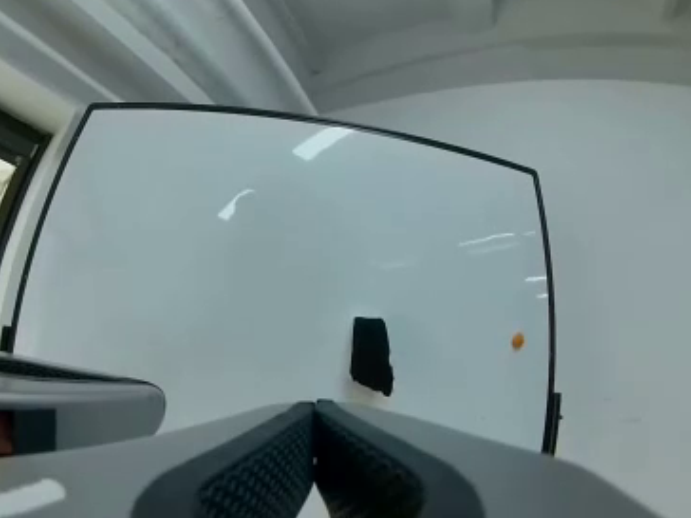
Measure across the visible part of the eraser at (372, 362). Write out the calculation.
Actual size ~ 12.4 cm
Edges: (372, 317), (372, 389)
Apparent size = 389 - 317 = 72 px
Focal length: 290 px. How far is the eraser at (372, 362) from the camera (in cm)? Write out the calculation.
Distance from the camera = focal length * actual size / apparent size = 290 * 12.4 / 72 = 49.9 cm
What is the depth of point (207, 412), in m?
0.443
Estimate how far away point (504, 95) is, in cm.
129.2
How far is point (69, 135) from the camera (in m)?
0.660
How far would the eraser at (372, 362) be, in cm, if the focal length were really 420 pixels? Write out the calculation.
Distance from the camera = focal length * actual size / apparent size = 420 * 12.4 / 72 = 72.3 cm
